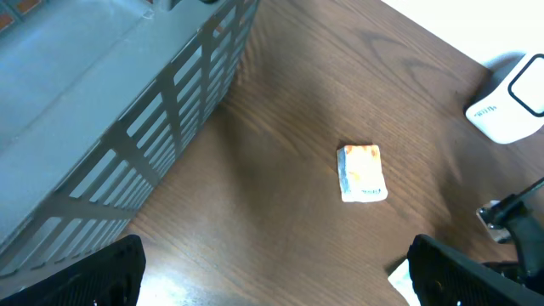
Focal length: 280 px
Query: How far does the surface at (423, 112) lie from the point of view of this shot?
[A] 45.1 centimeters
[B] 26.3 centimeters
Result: A
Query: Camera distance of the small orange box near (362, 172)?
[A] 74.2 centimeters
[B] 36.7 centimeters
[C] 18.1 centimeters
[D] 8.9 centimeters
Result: B
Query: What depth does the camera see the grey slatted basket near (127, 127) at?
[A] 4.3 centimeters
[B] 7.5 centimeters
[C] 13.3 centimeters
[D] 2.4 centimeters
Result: C
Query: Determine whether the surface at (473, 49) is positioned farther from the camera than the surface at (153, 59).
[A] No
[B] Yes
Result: B
